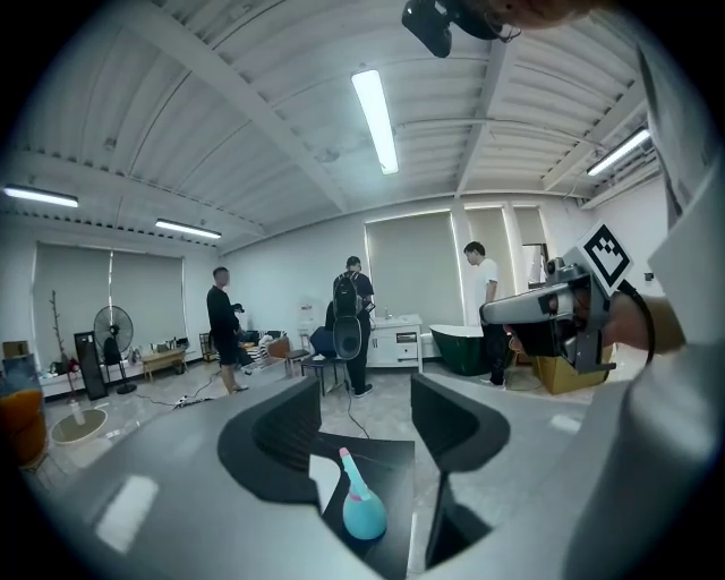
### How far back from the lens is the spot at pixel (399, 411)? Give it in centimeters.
approximately 150.0 cm

